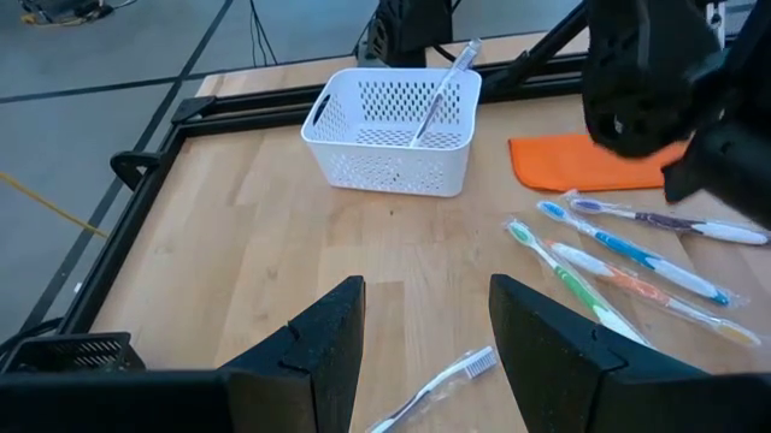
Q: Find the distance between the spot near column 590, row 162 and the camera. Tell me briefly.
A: Around 46.0 centimeters.
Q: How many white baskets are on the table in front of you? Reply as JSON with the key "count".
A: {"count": 1}
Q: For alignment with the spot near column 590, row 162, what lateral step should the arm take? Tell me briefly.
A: Probably 22.8 centimeters to the right.
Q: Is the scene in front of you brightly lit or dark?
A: Brightly lit
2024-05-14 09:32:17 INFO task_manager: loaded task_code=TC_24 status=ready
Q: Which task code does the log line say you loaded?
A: TC_24
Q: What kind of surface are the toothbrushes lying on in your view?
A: They are lying on a light wooden tabletop.
